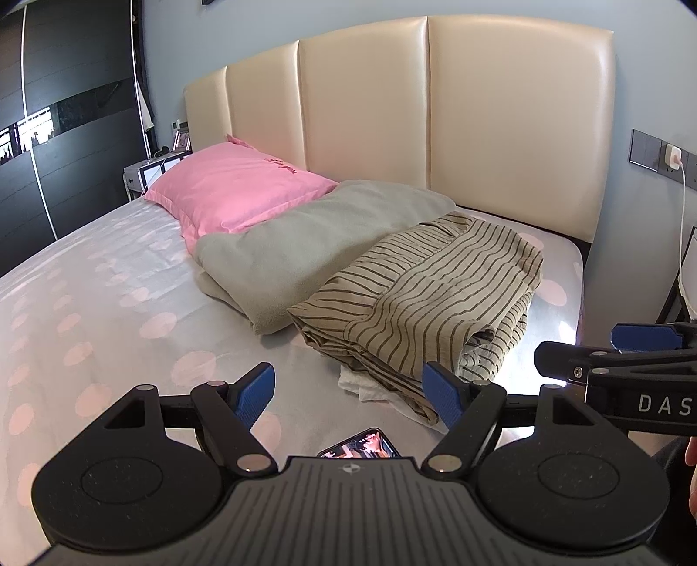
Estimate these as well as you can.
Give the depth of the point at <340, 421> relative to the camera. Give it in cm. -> 32.1 cm
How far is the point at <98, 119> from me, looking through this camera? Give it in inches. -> 55.2 in
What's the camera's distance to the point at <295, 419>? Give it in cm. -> 32.6 cm
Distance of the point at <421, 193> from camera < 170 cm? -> yes
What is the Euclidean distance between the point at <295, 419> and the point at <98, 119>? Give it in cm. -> 226.5 cm
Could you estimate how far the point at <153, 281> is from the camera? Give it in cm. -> 59.7 cm
